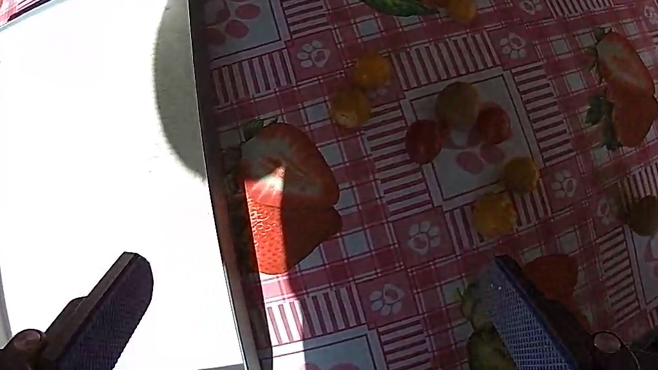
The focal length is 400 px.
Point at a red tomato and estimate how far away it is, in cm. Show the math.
Position in the image: (491, 122)
Edges: (486, 103), (499, 143)
Apparent size = √((499 - 486)² + (143 - 103)²) = 42 px
Physical size ≈ 2.3 cm
Depth = focal length × physical size / apparent size = 400 × 2.3 / 42 = 21.9 cm
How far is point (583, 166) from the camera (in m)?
0.208
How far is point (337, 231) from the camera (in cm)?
21.2
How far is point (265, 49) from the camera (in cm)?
23.7
